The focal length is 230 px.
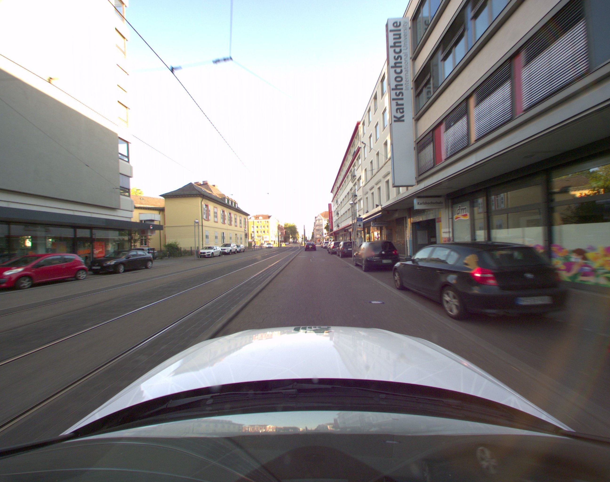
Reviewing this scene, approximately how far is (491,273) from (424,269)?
1.51m

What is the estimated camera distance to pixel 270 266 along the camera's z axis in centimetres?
1463

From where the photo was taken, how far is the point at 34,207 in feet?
45.6

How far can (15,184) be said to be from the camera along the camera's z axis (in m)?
12.7

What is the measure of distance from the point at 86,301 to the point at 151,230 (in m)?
18.4

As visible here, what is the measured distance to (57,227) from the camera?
632 inches

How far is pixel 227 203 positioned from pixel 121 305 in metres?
45.4

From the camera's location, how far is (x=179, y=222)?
34.0 m

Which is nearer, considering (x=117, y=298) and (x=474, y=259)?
(x=474, y=259)

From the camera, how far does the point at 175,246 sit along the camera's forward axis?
2849 cm

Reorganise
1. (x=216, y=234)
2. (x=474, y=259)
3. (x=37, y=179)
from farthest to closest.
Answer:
(x=216, y=234), (x=37, y=179), (x=474, y=259)

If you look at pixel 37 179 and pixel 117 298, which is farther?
pixel 37 179

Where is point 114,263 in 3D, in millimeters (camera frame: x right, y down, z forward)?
(-12267, 1447, 14354)

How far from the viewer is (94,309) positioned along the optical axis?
5420 mm

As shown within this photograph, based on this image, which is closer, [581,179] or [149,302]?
[149,302]

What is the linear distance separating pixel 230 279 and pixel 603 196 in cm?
1082

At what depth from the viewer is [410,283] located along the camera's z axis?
610 centimetres

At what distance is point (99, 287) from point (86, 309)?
5.18 m

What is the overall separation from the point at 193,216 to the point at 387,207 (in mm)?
29435

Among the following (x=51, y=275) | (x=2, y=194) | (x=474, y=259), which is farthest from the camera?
(x=2, y=194)

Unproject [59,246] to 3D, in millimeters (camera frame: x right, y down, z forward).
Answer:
(-16830, 451, 15361)

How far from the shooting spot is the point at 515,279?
3.70 m

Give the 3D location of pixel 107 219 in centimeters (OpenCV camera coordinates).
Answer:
(-1465, -143, 1659)
